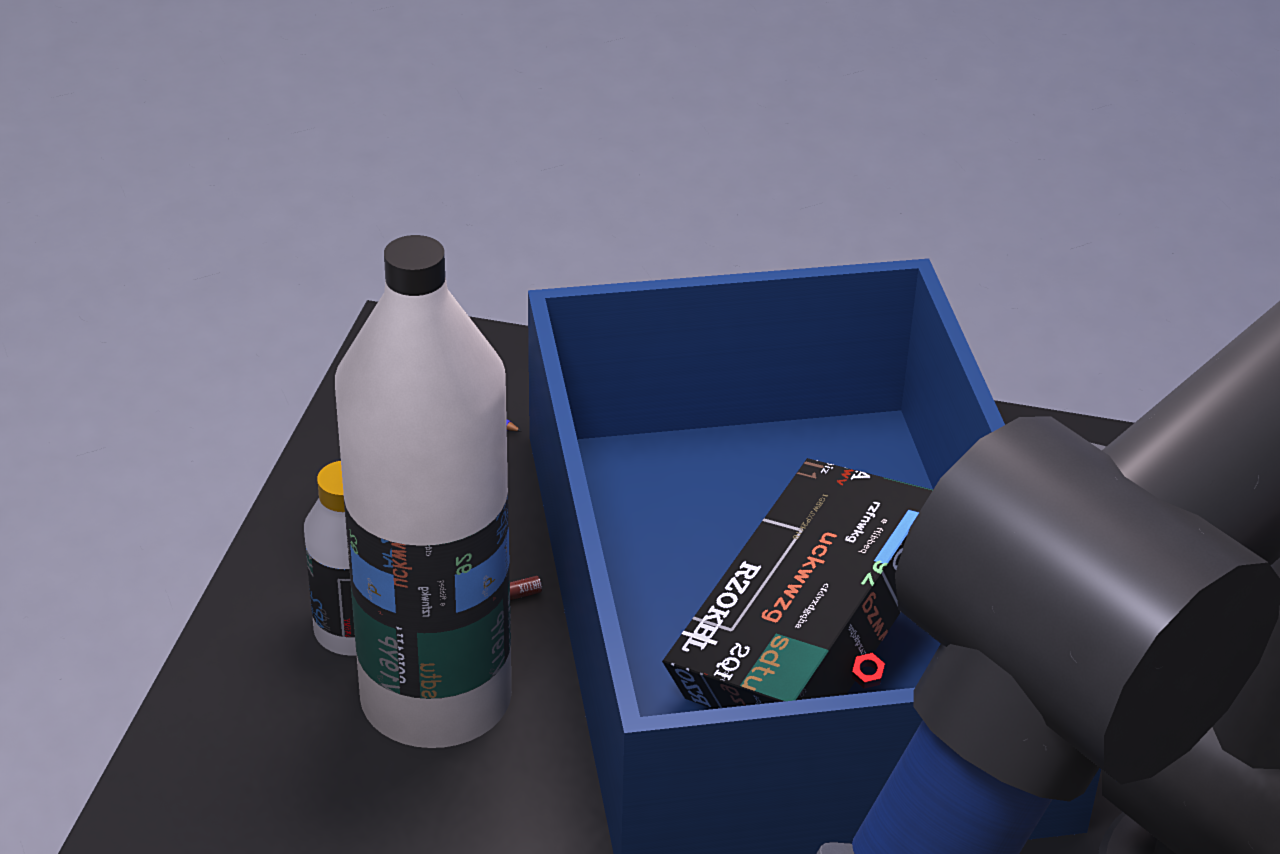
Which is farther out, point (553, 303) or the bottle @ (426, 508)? point (553, 303)
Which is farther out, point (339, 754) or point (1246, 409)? point (339, 754)
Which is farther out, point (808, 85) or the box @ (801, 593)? point (808, 85)
